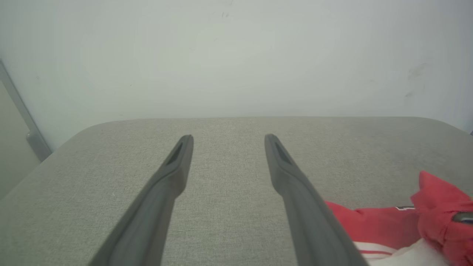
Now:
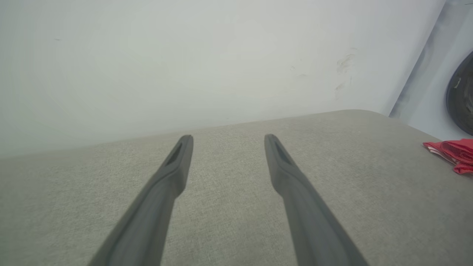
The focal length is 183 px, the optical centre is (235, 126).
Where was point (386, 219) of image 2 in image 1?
[415, 191]
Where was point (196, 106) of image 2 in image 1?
[274, 99]
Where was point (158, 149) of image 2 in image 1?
[252, 123]
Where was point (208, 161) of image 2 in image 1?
[286, 135]
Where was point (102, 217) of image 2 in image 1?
[229, 150]
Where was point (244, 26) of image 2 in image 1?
[324, 36]
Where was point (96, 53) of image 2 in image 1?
[215, 55]
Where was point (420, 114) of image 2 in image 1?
out of view
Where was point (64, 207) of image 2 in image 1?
[208, 143]
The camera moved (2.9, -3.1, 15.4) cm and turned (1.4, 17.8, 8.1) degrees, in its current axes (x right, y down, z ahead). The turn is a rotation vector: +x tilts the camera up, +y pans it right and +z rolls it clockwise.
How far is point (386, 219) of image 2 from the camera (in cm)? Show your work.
Same point in image 1: (415, 191)
Lens distortion: too large to triangulate
Depth ≈ 20.7 cm
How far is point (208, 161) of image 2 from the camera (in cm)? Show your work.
Same point in image 1: (286, 135)
Lens distortion: small
Corrected for the turn = (286, 135) rotated by (-1.4, -17.8, -8.1) degrees = (229, 136)
Shift in y = 136 − 161 = -25 px
Pixels from centre = 136 − 126 = 10 px
Depth = (focal length × move down − pixels from centre × move ahead) / shift = (183 × (-3.1) − 10 × 15.4) / (-25) = (-567.3 − 154) / (-25) = -721.3 / (-25) = 28.9 cm
